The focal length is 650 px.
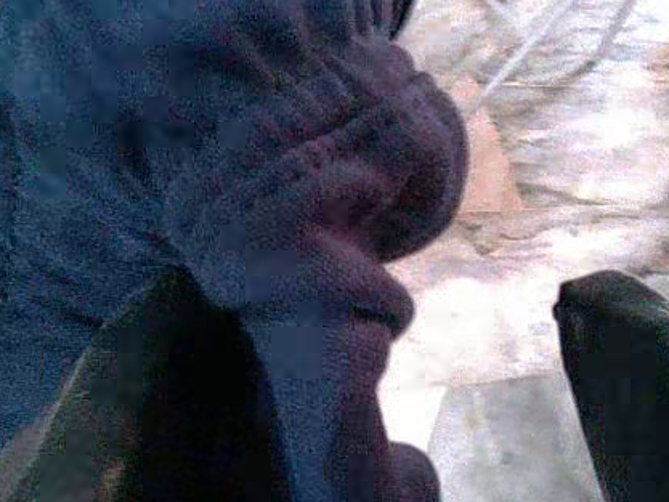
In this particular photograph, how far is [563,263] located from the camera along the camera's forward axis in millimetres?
1044

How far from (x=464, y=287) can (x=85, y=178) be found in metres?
0.934

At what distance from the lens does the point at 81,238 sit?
10.2cm

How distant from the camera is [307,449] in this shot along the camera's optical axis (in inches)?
2.72

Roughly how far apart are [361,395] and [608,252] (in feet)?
3.595

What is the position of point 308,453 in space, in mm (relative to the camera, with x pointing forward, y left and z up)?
(69, 3, -22)

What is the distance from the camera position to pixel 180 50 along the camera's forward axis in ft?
0.272

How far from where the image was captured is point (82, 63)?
0.291ft

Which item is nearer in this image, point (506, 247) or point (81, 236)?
point (81, 236)

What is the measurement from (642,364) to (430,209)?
3.9 centimetres

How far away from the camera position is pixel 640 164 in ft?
3.866

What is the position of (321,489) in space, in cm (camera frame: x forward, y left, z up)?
(6.9, 0.1, -2.6)

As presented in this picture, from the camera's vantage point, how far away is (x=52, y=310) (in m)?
0.108

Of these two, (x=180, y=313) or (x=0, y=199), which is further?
(x=0, y=199)

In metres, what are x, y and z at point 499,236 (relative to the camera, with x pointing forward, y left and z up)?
(1.050, -0.267, 0.022)

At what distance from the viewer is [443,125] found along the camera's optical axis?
0.312 ft

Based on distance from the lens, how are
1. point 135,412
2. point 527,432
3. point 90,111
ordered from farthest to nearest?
point 527,432
point 90,111
point 135,412

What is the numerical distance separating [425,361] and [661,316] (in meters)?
0.878

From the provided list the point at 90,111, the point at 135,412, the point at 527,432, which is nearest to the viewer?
the point at 135,412

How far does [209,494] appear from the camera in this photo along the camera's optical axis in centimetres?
8.0

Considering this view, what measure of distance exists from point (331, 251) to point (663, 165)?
127.2 cm

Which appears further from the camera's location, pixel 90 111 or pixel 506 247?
pixel 506 247

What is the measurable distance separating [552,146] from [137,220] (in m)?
1.159
